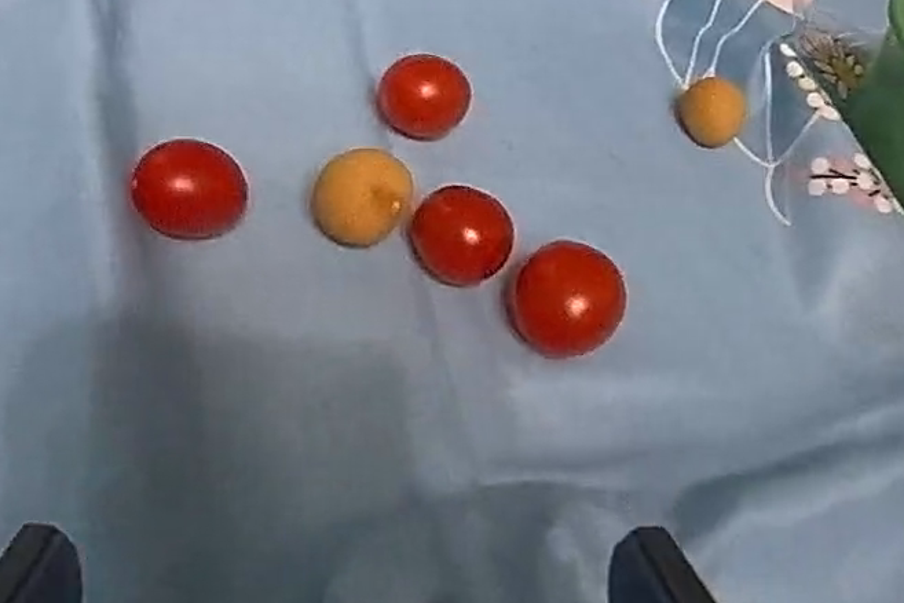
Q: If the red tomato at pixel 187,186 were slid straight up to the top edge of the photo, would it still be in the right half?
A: no
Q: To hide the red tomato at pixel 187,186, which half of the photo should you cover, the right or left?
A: left
